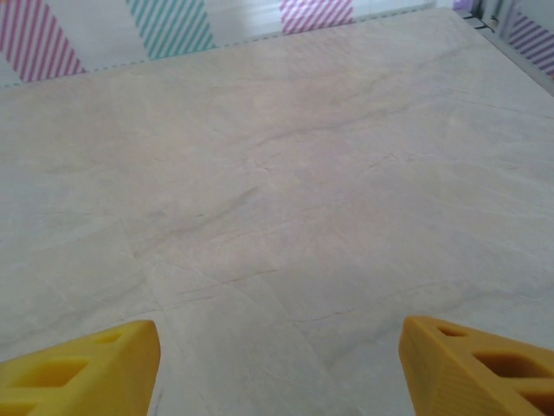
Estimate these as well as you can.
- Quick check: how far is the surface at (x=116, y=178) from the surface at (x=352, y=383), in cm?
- 22.7 centimeters
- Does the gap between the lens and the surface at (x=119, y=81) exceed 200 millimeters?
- yes
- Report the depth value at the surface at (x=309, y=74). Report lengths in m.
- 0.339 meters
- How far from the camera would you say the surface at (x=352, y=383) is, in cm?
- 15.5 centimeters
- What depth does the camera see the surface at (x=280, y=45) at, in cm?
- 39.0 centimeters
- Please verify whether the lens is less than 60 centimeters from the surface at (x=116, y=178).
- yes
